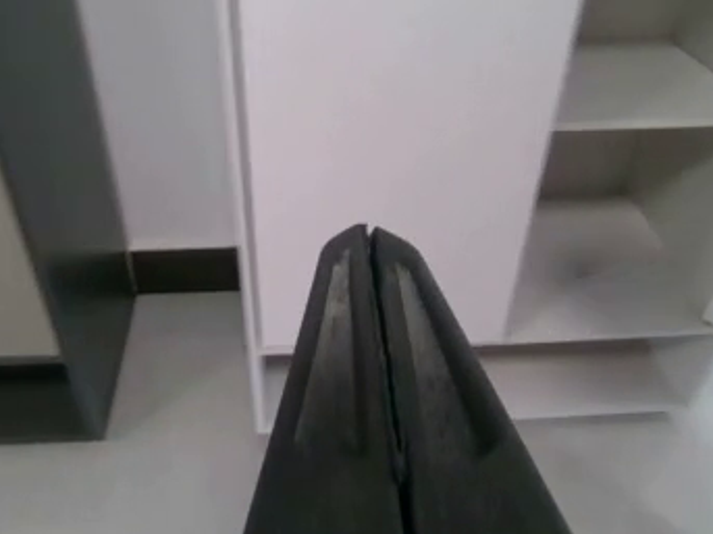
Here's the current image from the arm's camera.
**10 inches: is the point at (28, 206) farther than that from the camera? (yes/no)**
yes

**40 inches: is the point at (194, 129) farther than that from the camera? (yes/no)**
no

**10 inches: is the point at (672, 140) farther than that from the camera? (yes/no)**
yes

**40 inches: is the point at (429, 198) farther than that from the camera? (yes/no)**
no

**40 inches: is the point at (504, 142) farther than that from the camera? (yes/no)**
no

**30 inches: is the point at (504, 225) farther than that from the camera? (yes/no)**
no

